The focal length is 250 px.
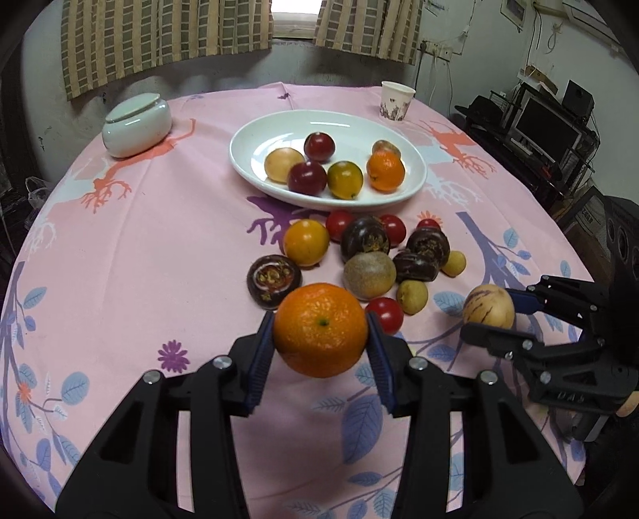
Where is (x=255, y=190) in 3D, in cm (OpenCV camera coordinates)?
(-7.2, -7.1, 26.3)

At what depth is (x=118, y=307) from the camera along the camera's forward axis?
0.516ft

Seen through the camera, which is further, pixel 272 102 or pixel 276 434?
pixel 272 102

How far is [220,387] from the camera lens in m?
0.07

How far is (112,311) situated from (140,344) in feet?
0.15

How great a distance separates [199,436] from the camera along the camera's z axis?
4.5 cm

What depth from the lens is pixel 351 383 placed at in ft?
0.51

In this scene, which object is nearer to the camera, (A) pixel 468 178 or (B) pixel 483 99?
(A) pixel 468 178

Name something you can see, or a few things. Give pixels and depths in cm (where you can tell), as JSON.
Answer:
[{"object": "melon", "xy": [488, 307], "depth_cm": 13.0}, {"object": "monitor", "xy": [547, 127]}, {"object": "paper cup", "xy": [396, 100], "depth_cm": 40.3}, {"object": "white oval plate", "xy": [255, 132], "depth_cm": 31.6}, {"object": "pale green lidded jar", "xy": [135, 124], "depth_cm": 26.8}]

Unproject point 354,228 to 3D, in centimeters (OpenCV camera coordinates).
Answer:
(2.9, -2.1, 19.9)

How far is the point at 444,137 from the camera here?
433mm

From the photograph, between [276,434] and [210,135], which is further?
[210,135]

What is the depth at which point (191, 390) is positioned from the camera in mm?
66

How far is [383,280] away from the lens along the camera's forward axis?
0.574ft

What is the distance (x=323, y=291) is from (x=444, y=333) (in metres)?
0.14

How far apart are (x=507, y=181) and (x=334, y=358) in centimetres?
48.3

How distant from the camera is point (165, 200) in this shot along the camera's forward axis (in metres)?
0.24

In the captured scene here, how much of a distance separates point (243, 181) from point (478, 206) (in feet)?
1.08
